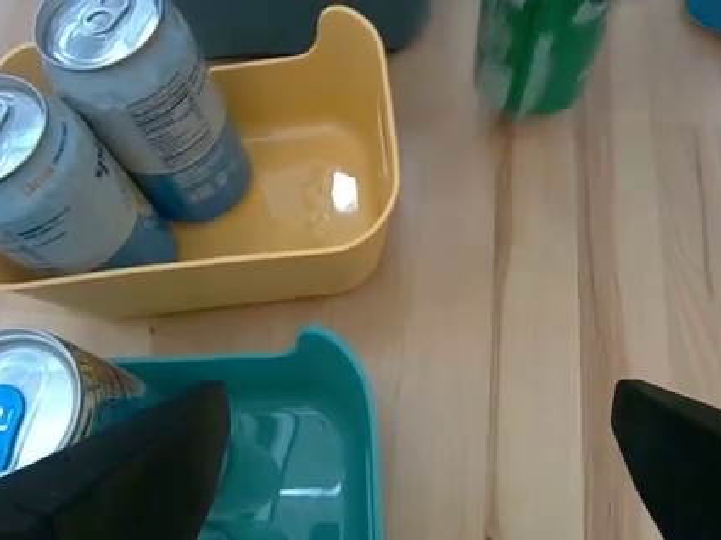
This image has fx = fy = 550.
> Quick one: gripper-relative move to the blue-and-silver soda can near (x=126, y=67), all three components?
a: 11.4 centimeters to the right, 7.3 centimeters down, 14.4 centimeters forward
b: 11.4 centimeters to the right, 7.3 centimeters up, 14.4 centimeters forward
c: 11.4 centimeters to the left, 7.3 centimeters down, 14.4 centimeters forward
d: 11.4 centimeters to the left, 7.3 centimeters up, 14.4 centimeters forward
d
> Which of the yellow tray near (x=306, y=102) and the green can near (x=540, y=34) is closer to the fingertips?
a: the green can
b: the yellow tray
a
